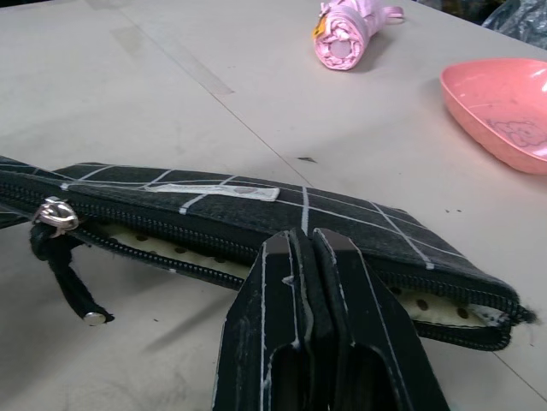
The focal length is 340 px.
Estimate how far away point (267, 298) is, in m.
0.063
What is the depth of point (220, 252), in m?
0.110
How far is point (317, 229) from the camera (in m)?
0.093
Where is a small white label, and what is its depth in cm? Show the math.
Position in the image: (251, 193)
Edges: (145, 187), (278, 195)
Apparent size = √((278 − 145)² + (195 − 187)²) = 133 px
Real size ≈ 5.4 cm
Depth = focal length × real size / apparent size = 340 × 5.4 / 133 = 13.8 cm
